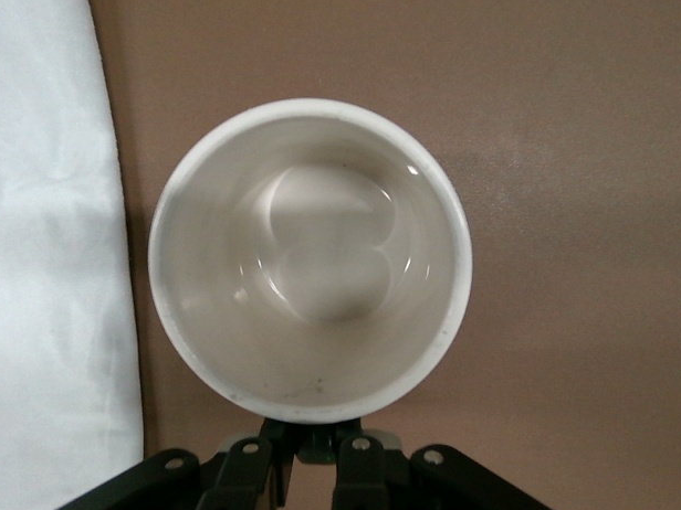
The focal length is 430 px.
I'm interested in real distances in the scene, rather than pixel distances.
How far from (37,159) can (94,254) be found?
0.05 metres

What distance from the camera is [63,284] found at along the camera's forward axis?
20.9 centimetres

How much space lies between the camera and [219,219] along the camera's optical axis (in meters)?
0.16

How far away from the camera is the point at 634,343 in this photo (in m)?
0.20

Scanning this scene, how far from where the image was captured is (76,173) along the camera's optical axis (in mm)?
204

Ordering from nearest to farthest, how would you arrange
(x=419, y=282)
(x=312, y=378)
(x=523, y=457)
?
(x=312, y=378)
(x=419, y=282)
(x=523, y=457)

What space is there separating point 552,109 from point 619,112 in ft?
0.10

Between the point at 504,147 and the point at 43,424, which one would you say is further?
the point at 43,424

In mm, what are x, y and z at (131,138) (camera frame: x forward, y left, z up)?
(205, 101, 56)

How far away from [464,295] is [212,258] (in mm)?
90

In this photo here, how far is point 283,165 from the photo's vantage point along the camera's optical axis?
0.18 meters

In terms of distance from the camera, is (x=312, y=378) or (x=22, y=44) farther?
(x=22, y=44)

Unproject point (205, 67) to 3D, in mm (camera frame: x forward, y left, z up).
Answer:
(199, 63, 88)

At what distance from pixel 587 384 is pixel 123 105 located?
0.26m

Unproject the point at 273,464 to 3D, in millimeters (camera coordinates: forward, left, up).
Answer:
(118, 19, -58)

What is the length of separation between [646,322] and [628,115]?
97mm

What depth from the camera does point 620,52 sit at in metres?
0.19

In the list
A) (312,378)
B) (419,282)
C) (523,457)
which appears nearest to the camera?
(312,378)

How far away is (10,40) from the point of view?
196mm

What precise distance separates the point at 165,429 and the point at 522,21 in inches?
10.29

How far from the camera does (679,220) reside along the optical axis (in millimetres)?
193

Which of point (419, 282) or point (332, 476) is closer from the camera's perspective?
point (419, 282)

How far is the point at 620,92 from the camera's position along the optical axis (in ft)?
0.62
